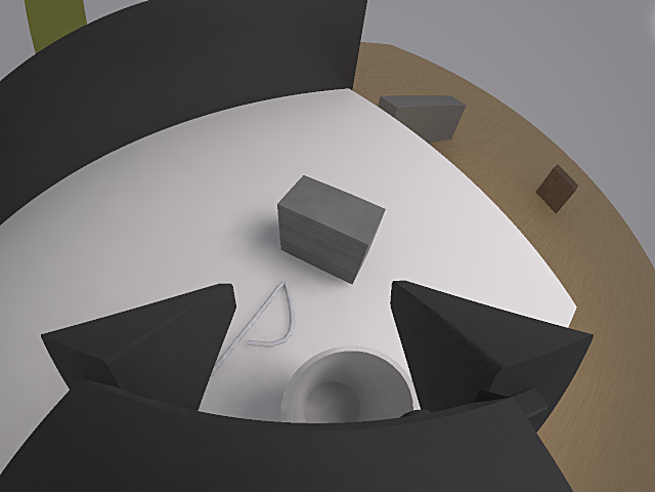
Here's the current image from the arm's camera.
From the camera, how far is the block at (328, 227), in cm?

Maybe 20.4 centimetres.

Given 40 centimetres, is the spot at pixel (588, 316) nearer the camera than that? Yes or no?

No.

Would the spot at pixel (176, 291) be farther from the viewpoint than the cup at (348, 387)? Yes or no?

Yes.

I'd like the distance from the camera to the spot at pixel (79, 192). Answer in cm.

About 29.2 centimetres.

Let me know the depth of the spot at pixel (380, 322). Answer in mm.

I'd say 234 millimetres.

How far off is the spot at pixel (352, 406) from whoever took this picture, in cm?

18.4 centimetres or so.

